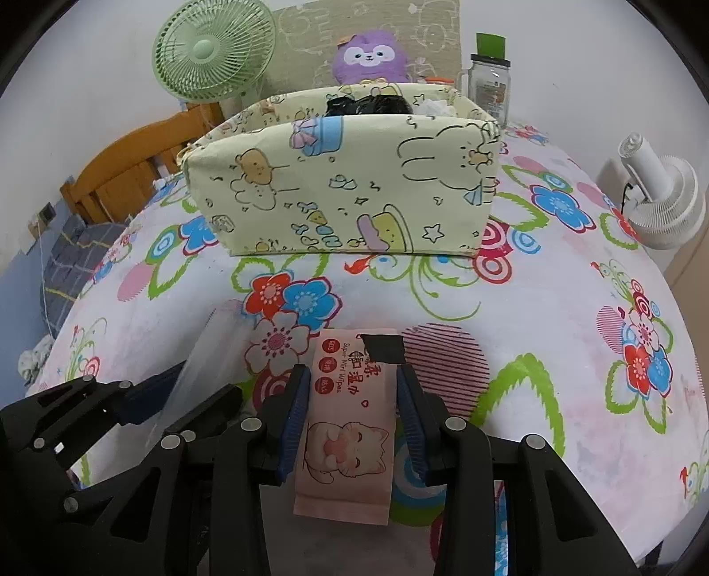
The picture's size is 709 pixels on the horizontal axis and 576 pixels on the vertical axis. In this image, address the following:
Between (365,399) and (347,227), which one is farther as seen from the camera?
(347,227)

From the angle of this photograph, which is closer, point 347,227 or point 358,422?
point 358,422

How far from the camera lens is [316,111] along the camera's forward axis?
0.223 metres

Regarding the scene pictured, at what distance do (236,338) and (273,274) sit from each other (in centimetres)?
5.9

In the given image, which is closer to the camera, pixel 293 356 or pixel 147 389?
pixel 147 389

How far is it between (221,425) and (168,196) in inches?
15.59

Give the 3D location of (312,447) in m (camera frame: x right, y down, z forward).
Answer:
(-0.017, 0.060, 0.101)

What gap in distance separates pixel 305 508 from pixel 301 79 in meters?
0.679

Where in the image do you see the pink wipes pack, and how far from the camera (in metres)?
[348,426], 0.105 metres

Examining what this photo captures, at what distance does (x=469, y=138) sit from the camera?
108 mm

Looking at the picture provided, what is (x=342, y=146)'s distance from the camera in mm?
122

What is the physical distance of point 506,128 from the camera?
369mm

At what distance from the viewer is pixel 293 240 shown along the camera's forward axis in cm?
18.3

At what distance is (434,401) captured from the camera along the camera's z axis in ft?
0.301

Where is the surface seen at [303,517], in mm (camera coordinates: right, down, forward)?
(-22, 99, 96)

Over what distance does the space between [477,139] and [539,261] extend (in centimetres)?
11.2

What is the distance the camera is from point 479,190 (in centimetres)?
13.2

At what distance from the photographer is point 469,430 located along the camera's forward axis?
72 millimetres
